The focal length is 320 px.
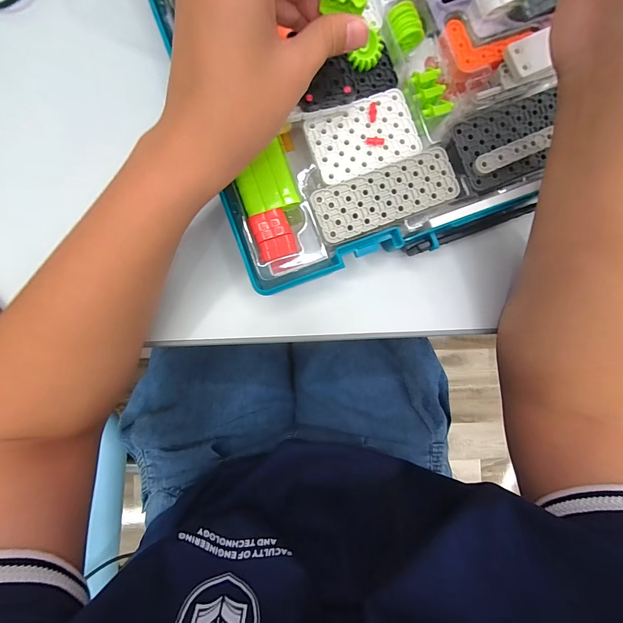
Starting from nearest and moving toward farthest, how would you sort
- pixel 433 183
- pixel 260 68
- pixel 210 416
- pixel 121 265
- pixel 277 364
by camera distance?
1. pixel 260 68
2. pixel 121 265
3. pixel 433 183
4. pixel 210 416
5. pixel 277 364

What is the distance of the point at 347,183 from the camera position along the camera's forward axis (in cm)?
21.7

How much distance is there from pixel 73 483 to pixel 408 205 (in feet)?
0.949

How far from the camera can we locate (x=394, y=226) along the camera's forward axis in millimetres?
219

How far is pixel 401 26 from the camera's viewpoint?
222mm

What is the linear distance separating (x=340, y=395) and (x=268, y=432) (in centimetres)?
9.9

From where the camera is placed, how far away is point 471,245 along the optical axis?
26.5cm

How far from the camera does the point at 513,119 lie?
8.82 inches

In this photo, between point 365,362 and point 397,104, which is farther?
point 365,362

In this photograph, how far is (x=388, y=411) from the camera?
1.247 ft

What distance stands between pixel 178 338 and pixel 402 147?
22.1 cm

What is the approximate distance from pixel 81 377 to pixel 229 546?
149mm

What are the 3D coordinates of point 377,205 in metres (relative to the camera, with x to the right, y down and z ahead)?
(0.046, -0.073, 0.219)

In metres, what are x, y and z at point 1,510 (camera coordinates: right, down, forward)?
(-0.164, 0.105, 0.167)

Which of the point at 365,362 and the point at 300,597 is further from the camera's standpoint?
the point at 365,362

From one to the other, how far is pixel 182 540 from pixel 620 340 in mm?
304

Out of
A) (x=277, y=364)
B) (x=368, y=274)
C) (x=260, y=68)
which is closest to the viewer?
(x=260, y=68)

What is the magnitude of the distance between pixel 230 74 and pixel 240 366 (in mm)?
299

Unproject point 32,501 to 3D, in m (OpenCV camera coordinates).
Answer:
(-0.159, 0.108, 0.179)

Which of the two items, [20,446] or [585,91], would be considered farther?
[20,446]

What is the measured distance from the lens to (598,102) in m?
0.157

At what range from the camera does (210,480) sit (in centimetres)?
33.5

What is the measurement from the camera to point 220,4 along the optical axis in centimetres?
12.8
